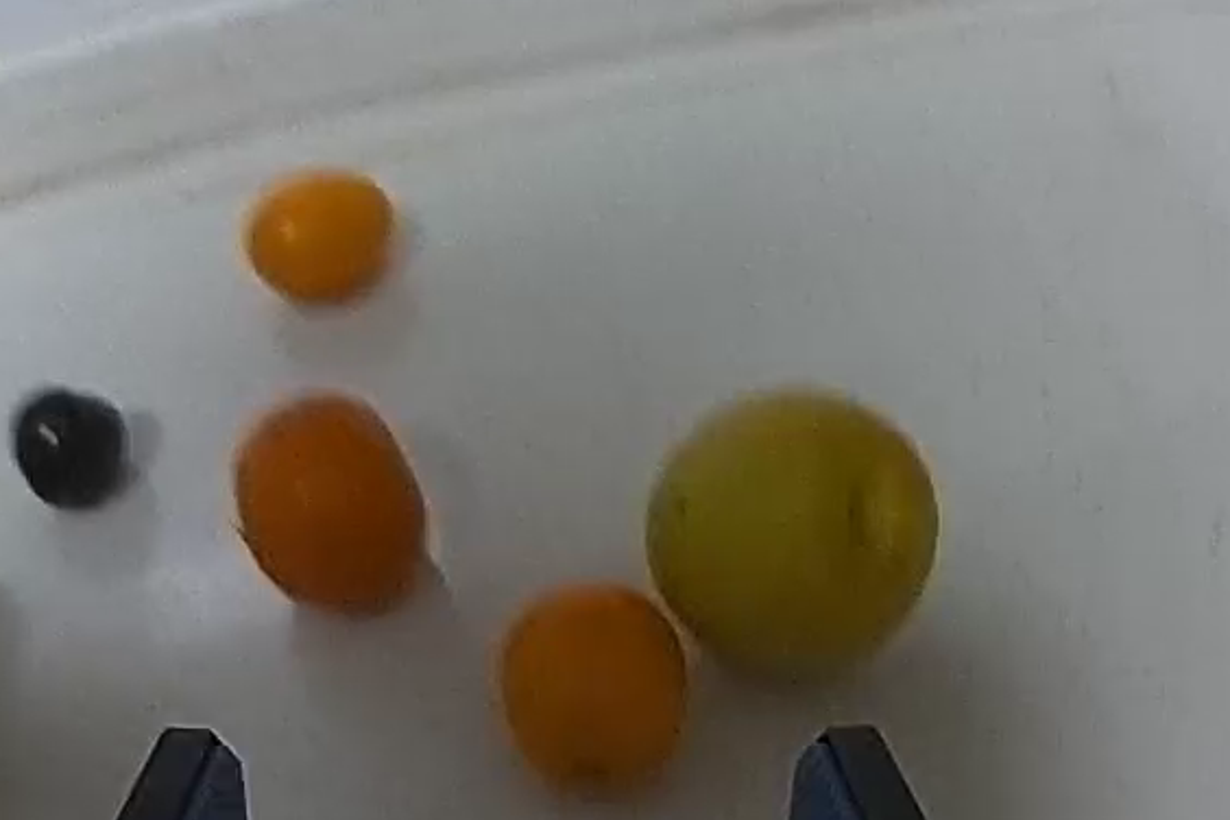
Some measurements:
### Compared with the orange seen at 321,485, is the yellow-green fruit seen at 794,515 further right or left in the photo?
Right.

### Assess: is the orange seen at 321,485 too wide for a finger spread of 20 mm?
Yes.

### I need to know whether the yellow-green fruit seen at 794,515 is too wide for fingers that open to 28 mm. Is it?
Yes.

